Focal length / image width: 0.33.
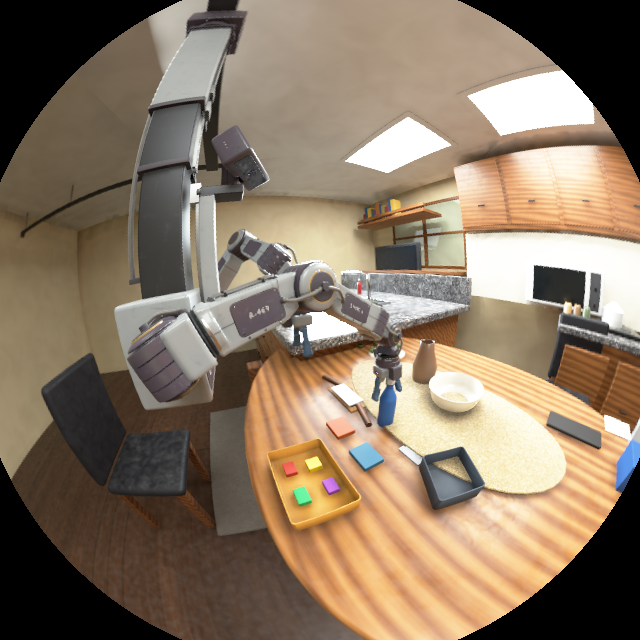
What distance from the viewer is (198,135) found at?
31.3 centimetres

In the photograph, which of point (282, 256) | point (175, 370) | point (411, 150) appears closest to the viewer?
point (175, 370)

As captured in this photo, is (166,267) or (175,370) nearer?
(175,370)

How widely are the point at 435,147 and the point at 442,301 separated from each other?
1.755 metres

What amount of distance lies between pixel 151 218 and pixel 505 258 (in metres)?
2.654

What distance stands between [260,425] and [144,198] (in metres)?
0.715

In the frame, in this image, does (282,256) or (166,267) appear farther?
(282,256)

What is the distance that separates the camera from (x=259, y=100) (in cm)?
91.2

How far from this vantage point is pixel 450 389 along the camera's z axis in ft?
2.220

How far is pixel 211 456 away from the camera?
3.955 ft

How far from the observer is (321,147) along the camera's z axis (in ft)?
5.784

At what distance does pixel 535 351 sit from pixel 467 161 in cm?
248.9

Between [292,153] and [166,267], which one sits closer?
[166,267]

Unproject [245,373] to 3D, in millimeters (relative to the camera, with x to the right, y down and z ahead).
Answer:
(-1004, 721, 2646)

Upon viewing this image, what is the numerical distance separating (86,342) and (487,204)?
621.9 cm

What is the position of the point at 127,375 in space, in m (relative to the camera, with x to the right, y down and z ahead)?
(-3.221, 0.929, 2.376)

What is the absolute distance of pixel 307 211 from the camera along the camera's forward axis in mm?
3482

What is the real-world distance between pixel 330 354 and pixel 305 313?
0.719 metres

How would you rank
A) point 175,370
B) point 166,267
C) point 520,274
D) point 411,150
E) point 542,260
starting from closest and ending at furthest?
1. point 175,370
2. point 166,267
3. point 542,260
4. point 520,274
5. point 411,150

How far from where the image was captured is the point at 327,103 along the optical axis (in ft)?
3.386

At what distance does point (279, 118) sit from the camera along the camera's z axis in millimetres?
1190

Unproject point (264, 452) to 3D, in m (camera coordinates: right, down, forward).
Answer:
(-0.156, 0.374, 0.496)

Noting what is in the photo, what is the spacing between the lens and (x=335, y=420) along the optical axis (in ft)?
2.004
